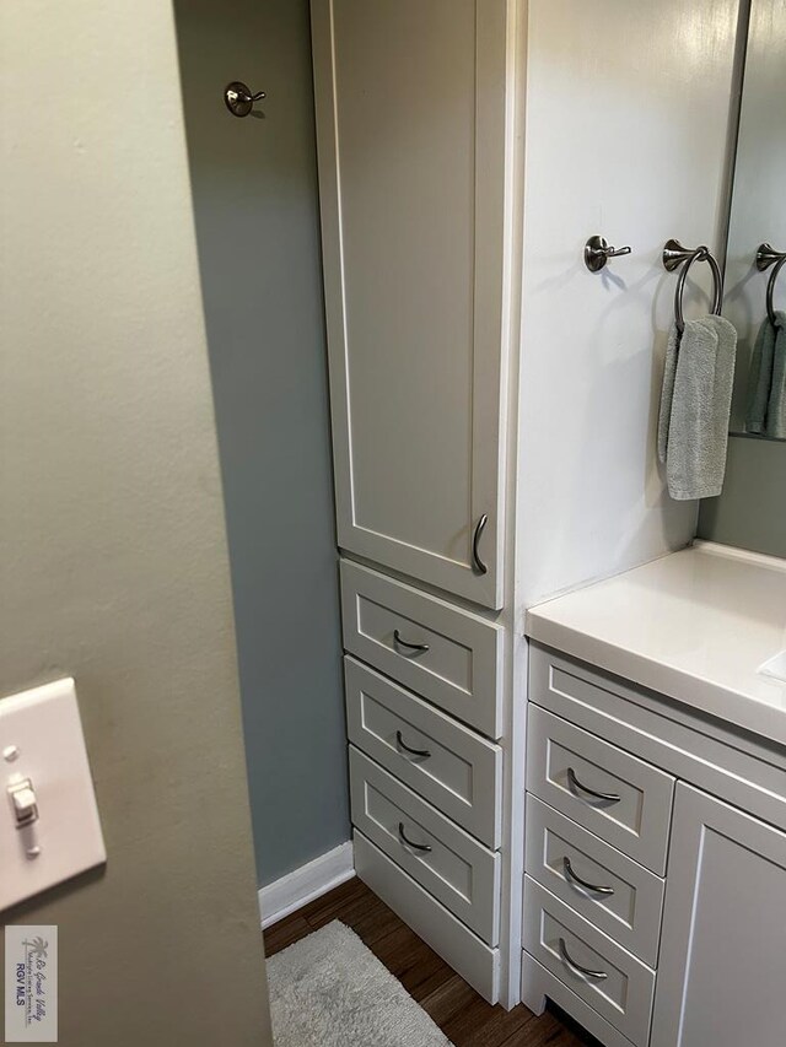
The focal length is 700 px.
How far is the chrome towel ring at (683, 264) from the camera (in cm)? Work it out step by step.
Edge pixels: (665, 243), (682, 332)
Real span ≈ 16.9 cm
Span in pixels = √((682 - 665)² + (332 - 243)²) = 91 px
Depth = focal length × real span / span in pixels = 700 × 16.9 / 91 = 130.0 cm
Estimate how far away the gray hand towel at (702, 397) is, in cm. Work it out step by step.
Edge pixels: (704, 316), (687, 501)
Real span ≈ 34.9 cm
Span in pixels = √((704 - 687)² + (501 - 316)²) = 186 px
Depth = focal length × real span / span in pixels = 700 × 34.9 / 186 = 131.3 cm
